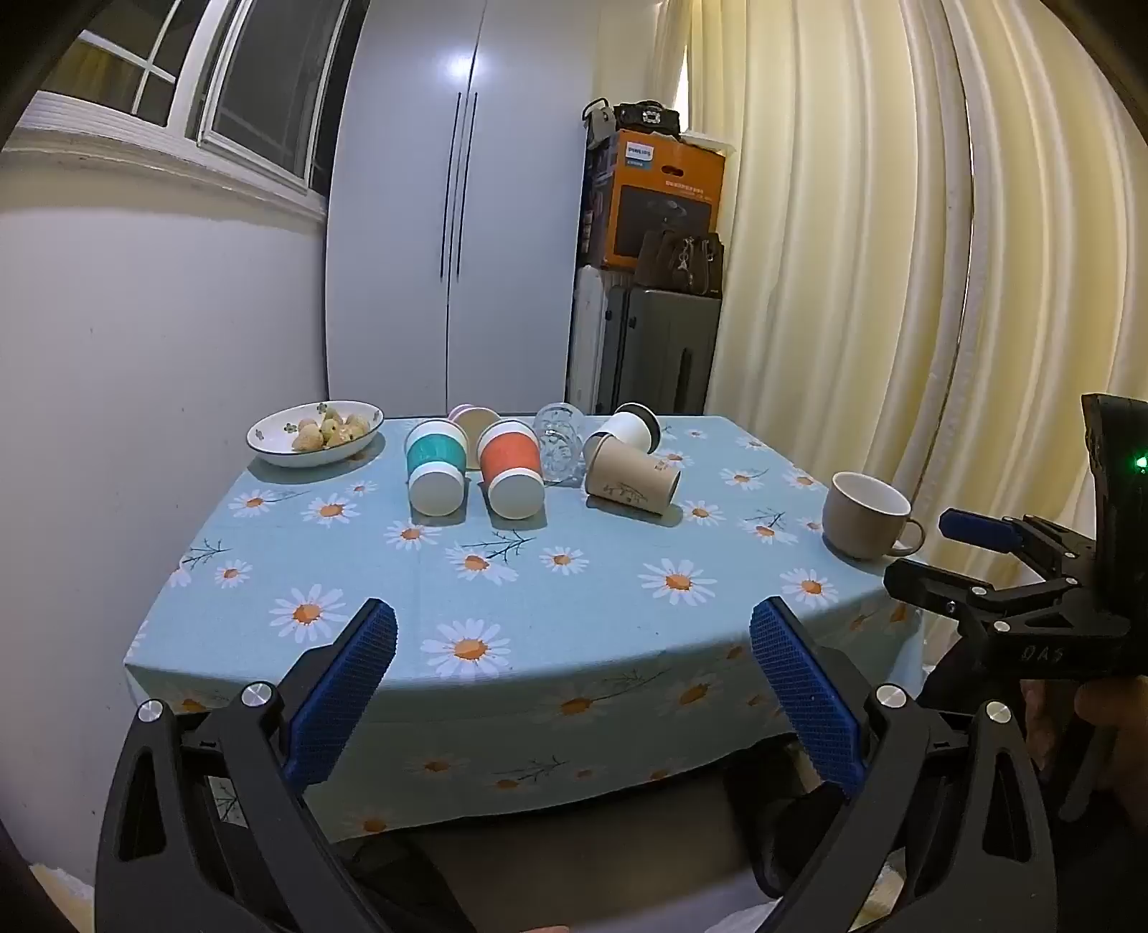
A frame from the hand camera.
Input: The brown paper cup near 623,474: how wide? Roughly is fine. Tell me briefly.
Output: Roughly 57 millimeters.
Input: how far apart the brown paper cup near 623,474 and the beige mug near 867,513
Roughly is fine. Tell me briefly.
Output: ~259 millimeters
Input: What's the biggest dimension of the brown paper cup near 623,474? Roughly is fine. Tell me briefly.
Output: Roughly 92 millimeters at its longest.
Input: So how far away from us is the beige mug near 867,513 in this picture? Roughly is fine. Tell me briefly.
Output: 378 millimeters or so.
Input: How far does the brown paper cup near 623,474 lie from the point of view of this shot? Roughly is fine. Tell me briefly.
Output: Around 453 millimeters.
